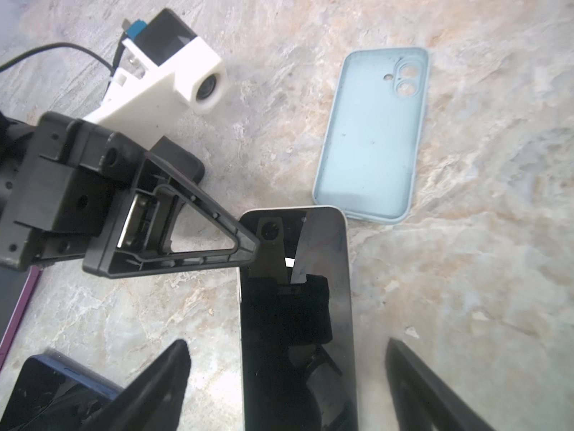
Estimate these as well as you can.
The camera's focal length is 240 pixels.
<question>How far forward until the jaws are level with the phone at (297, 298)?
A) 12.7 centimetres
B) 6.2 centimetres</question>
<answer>B</answer>
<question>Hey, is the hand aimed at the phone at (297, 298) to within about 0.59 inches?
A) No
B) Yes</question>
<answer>A</answer>
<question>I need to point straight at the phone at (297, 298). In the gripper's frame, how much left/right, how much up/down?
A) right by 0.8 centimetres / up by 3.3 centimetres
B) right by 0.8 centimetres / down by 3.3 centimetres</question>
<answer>B</answer>
